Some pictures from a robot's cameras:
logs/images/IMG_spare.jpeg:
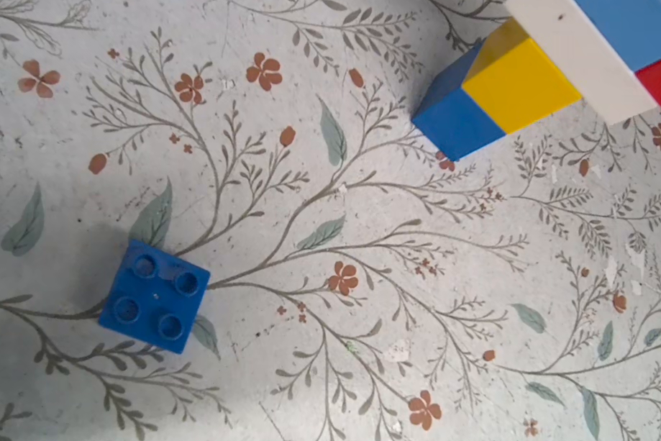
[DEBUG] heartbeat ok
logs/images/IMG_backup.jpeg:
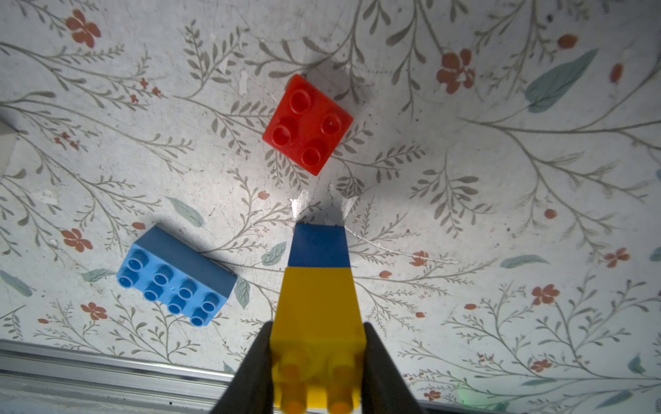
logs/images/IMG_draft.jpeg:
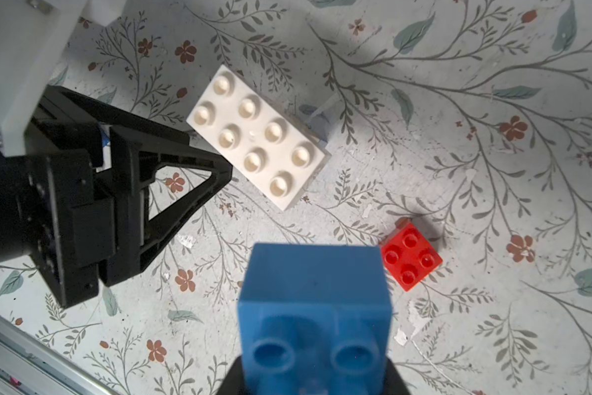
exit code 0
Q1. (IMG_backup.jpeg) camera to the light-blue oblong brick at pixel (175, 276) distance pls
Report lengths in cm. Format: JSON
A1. {"value_cm": 14.3}

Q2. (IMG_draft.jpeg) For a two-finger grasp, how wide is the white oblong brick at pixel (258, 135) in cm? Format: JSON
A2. {"value_cm": 3.2}

